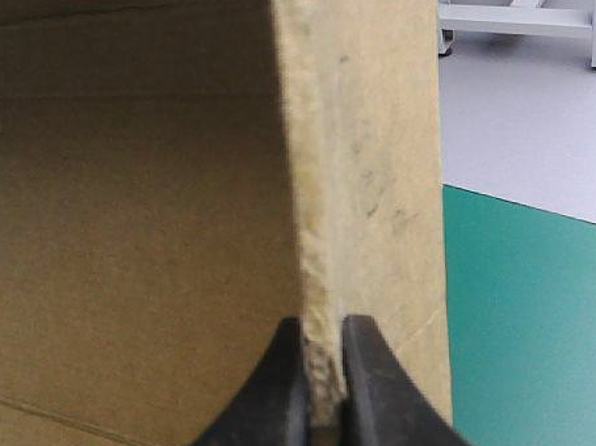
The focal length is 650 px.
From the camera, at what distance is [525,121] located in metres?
2.126

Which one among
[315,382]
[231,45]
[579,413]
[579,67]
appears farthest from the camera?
[579,67]

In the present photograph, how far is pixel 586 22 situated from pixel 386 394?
255.1cm

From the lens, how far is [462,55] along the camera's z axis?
2492 millimetres

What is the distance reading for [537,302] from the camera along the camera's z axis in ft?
2.069

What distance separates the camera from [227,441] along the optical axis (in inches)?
3.11

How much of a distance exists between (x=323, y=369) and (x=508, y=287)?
0.590 metres

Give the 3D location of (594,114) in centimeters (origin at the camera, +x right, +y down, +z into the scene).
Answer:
(95.5, -35.0, 205.9)

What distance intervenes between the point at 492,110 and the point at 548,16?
50.7cm

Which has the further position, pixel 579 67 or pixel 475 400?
pixel 579 67

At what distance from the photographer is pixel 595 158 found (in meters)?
1.928

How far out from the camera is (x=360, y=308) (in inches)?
4.90

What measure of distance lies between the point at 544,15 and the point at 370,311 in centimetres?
258.4

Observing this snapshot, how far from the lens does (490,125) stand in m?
2.166

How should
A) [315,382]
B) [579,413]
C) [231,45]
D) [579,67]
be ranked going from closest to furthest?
[315,382]
[231,45]
[579,413]
[579,67]

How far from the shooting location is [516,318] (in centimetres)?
62.5

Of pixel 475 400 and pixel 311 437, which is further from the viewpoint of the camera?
pixel 475 400

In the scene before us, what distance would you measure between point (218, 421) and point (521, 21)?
8.587 feet

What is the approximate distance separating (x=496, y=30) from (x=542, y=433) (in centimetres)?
223.2

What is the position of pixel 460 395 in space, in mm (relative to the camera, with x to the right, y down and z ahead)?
(146, 155, 589)

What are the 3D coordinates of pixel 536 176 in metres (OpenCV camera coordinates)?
(0.721, -0.141, 1.942)

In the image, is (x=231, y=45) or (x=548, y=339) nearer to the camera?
(x=231, y=45)

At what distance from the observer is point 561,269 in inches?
25.53
